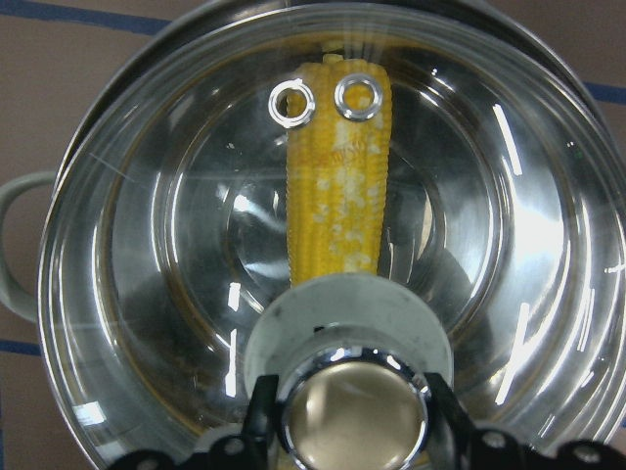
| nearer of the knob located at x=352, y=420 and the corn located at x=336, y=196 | the knob |
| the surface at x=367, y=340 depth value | 128 mm |
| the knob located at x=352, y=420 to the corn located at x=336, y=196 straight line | 117 mm |
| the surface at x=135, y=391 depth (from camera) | 224 mm |
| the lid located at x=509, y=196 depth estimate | 238 mm |
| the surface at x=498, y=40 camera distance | 165 mm |
